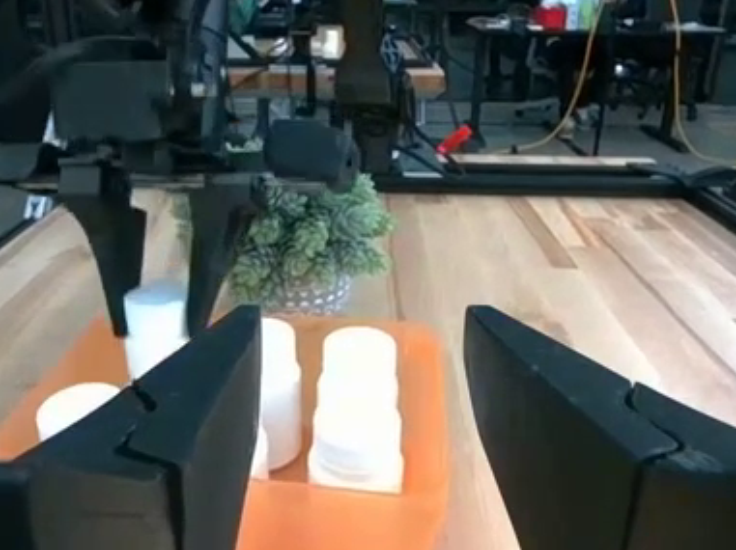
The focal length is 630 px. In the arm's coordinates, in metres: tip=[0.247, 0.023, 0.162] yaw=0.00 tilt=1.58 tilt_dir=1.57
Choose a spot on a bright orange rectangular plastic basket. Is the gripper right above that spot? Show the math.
Bright orange rectangular plastic basket: pixel (323, 533)
Spot straight below the gripper: below the picture
Gap right in the picture ≈ -0.013 m
Gap up in the picture ≈ 0.084 m
Picture right, in the arm's axes = (cos(yaw), sin(yaw)) = (cos(0.00), sin(0.00)) = (1.000, 0.000)
Picture up, in the arm's axes = (-sin(yaw), cos(yaw)) = (0.000, 1.000)
Move = gap right * picture right + gap up * picture up = -0.013 * (1.000, 0.000) + 0.084 * (0.000, 1.000) = (-0.013, 0.084) m
Target = tip + move = (0.247, 0.023) + (-0.013, 0.084) = (0.234, 0.107) m
Length of the move = sqrt((-0.013)^2 + 0.084^2) = 0.085 m
Lined up (within 0.02 m)? 0.085 >= 0.02, so no
